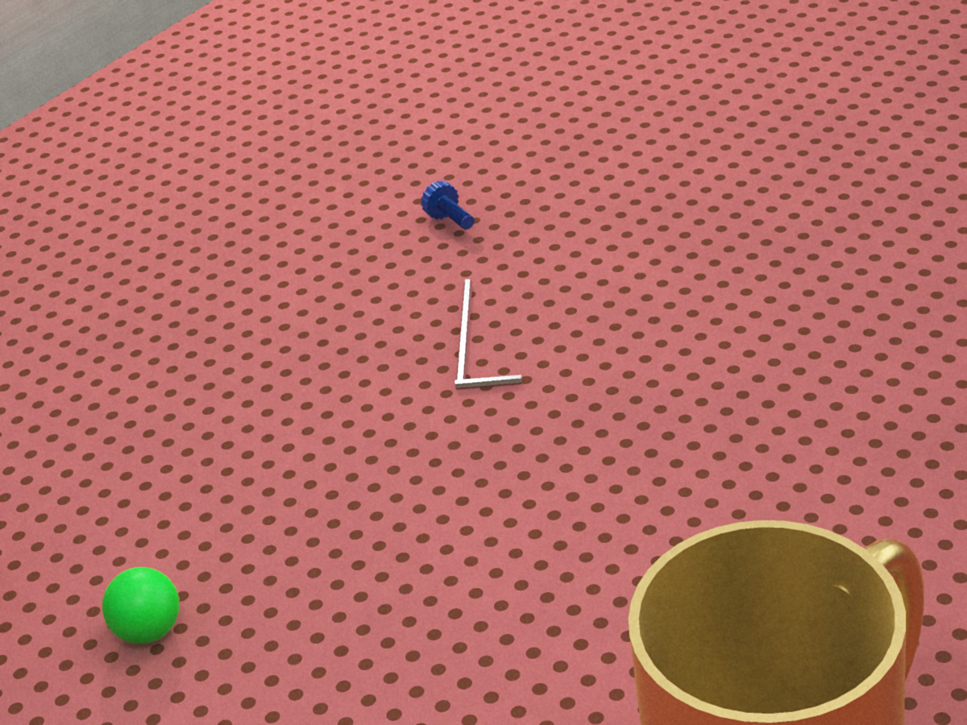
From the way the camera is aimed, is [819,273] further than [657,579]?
Yes

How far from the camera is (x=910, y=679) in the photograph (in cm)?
62.4

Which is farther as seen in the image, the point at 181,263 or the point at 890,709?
the point at 181,263

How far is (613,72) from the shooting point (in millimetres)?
992

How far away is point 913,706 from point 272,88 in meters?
0.572

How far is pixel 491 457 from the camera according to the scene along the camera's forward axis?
74.9 centimetres

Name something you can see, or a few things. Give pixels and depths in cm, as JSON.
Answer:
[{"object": "bolt", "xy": [445, 205], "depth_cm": 88.5}, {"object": "hex key", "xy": [463, 351], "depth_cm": 80.3}]

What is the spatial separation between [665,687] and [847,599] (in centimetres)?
7.8

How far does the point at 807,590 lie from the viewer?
1.788 feet

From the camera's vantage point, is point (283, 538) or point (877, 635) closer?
point (877, 635)

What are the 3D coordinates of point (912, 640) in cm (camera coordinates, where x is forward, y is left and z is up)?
(57.6, -14.0, -9.1)

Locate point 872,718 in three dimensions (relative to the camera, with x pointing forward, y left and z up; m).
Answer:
(0.488, -0.107, -0.099)

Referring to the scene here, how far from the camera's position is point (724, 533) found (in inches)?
21.04

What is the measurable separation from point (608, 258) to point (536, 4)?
0.277 meters

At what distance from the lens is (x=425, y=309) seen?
839 mm

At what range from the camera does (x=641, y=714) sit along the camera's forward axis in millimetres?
520

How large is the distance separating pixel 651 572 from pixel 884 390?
10.16 inches

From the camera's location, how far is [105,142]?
100.9 cm
